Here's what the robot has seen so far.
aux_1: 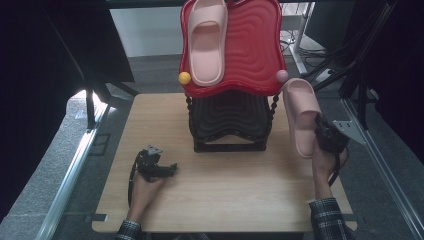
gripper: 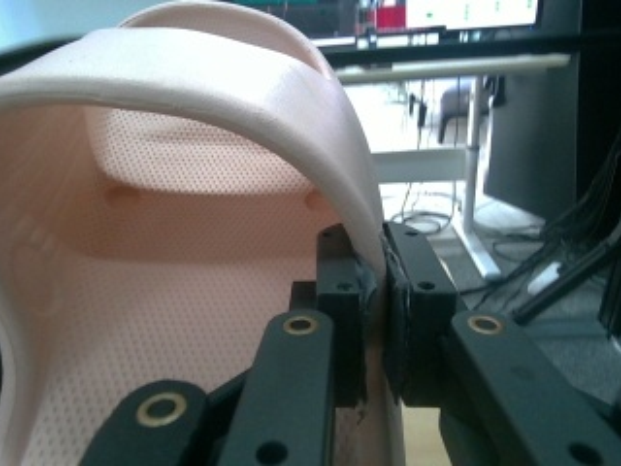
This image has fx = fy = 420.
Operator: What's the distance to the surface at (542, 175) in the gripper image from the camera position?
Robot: 1.47 m
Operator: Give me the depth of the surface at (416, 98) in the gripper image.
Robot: 2.84 m
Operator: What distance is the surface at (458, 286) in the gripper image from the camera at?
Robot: 1.50 m
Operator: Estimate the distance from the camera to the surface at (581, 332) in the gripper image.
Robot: 1.19 m
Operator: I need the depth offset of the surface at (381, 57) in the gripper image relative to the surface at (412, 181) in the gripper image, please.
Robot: -0.81 m
